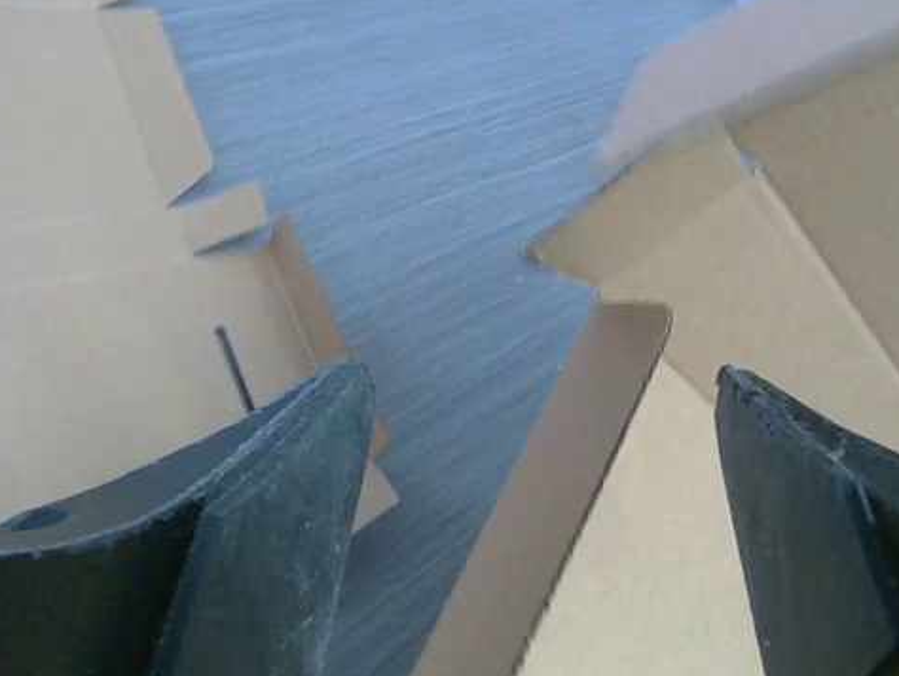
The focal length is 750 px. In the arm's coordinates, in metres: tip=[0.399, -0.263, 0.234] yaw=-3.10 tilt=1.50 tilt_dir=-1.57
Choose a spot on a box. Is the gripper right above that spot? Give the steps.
Box: pixel (105, 297)
Going straight down, the gripper lands at: (330, 604)
Gap right in the image ≈ -0.118 m
Gap up in the image ≈ 0.115 m
Image right, in the arm's axes = (cos(yaw), sin(yaw)) = (cos(-3.10), sin(-3.10)) = (-0.999, -0.042)
Image up, in the arm's axes = (-sin(yaw), cos(yaw)) = (0.042, -0.999)
Move = gap right · image right + gap up · image up = -0.118 · (-0.999, -0.042) + 0.115 · (0.042, -0.999) = (0.123, -0.110) m
Goal = tip + move = (0.399, -0.263) + (0.123, -0.110) = (0.522, -0.373) m
Distance to move = √(0.123² + (-0.110)²) = 0.165 m
Lined up (within 0.02 m)? 0.165 ≥ 0.02, so no
